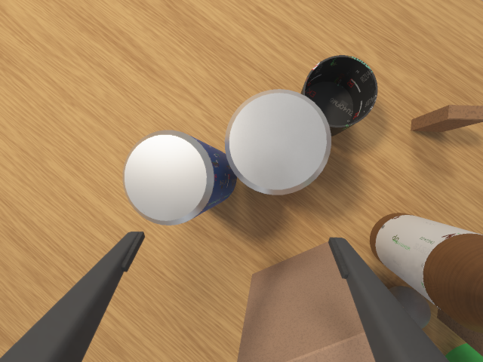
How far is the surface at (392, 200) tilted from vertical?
90°

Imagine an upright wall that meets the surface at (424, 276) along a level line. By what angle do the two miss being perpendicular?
90°

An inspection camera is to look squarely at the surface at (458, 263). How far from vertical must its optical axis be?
60°

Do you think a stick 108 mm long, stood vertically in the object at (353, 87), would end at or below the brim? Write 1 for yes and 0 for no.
0

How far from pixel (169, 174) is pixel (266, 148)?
68 mm

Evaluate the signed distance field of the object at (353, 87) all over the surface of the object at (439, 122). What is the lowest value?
61 mm

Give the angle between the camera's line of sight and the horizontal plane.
83°

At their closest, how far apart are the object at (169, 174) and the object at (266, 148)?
9 mm

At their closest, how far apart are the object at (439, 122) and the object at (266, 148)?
109 mm

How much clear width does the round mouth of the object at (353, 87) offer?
58 mm

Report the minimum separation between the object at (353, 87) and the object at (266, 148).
6 mm

